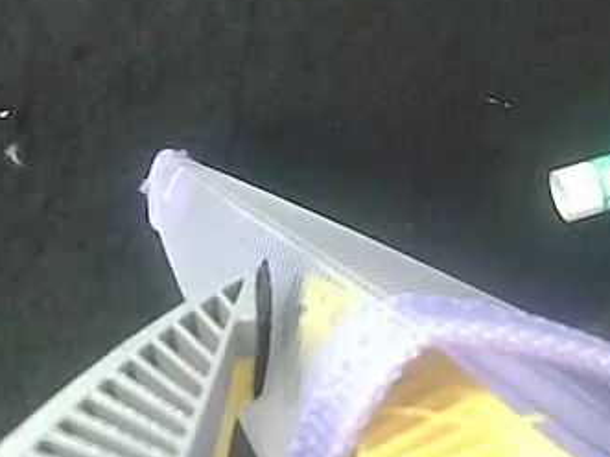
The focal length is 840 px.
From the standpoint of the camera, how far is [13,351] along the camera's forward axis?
1.044ft

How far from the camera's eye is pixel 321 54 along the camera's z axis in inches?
12.33

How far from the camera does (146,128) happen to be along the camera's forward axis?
0.317 meters

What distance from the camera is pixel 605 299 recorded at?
0.303 metres

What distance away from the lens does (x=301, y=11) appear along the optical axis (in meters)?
0.314

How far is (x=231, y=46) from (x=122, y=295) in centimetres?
10.1

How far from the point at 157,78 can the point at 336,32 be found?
70 millimetres

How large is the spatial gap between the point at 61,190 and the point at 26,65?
5.0 cm

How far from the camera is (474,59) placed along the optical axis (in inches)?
12.18

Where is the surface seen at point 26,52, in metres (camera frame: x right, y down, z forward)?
(-0.106, -0.067, 0.321)

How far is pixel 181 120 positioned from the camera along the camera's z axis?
0.316 m

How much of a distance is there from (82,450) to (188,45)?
244 mm

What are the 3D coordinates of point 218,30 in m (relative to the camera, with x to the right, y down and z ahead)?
(-0.033, -0.075, 0.316)

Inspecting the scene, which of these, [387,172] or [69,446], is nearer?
[69,446]

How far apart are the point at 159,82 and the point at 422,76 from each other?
100 mm

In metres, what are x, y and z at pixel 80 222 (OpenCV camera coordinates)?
(-0.083, -0.003, 0.318)

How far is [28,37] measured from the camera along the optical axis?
321 mm

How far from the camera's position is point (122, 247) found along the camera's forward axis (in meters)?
0.317

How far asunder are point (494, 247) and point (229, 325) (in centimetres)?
20.8

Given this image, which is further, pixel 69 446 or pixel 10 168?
pixel 10 168
